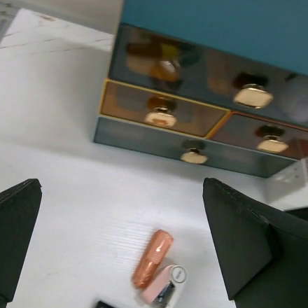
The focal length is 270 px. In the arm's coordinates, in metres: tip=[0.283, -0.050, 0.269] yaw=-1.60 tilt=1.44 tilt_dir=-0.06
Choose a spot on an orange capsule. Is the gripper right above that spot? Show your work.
Orange capsule: pixel (152, 258)
Going straight down, the gripper lands at: (79, 265)
Offset right in the image ≈ 0.099 m
Offset up in the image ≈ 0.011 m
Image right, in the arm's axes = (cos(yaw), sin(yaw)) = (cos(-1.60), sin(-1.60)) = (-0.029, -1.000)
Image up, in the arm's axes = (-sin(yaw), cos(yaw)) = (1.000, -0.029)
Move = offset right × image right + offset up × image up = 0.099 × (-0.029, -1.000) + 0.011 × (1.000, -0.029) = (0.008, -0.099) m
Target = tip + move = (0.283, -0.050) + (0.008, -0.099) = (0.291, -0.149) m
Distance to move = √(0.008² + (-0.099)²) = 0.099 m
Lined up (within 0.02 m)? 0.099 ≥ 0.02, so no
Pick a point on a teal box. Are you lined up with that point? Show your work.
Teal box: pixel (227, 17)
Going straight down, the gripper lands at: (79, 265)
Offset right in the image ≈ 0.121 m
Offset up in the image ≈ 0.224 m
Image right, in the arm's axes = (cos(yaw), sin(yaw)) = (cos(-1.60), sin(-1.60)) = (-0.029, -1.000)
Image up, in the arm's axes = (-sin(yaw), cos(yaw)) = (1.000, -0.029)
Move = offset right × image right + offset up × image up = 0.121 × (-0.029, -1.000) + 0.224 × (1.000, -0.029) = (0.220, -0.127) m
Target = tip + move = (0.283, -0.050) + (0.220, -0.127) = (0.503, -0.177) m
Distance to move = √(0.220² + (-0.127)²) = 0.254 m
Lined up (within 0.02 m)? 0.254 ≥ 0.02, so no
